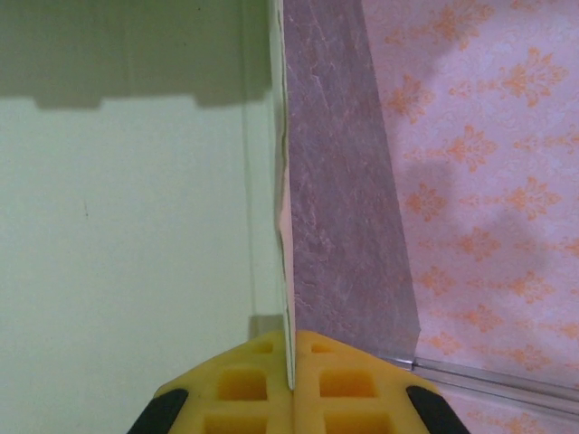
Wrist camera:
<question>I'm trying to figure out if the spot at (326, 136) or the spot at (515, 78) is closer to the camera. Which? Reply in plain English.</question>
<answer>The spot at (326, 136), by the look of it.</answer>
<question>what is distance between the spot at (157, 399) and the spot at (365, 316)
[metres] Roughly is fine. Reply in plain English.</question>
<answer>It comes to 0.36 meters.</answer>
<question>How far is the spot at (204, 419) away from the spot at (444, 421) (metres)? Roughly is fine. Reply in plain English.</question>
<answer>I get 0.04 meters.</answer>
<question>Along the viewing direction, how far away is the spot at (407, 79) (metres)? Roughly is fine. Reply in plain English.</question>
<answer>That's 0.41 meters.</answer>
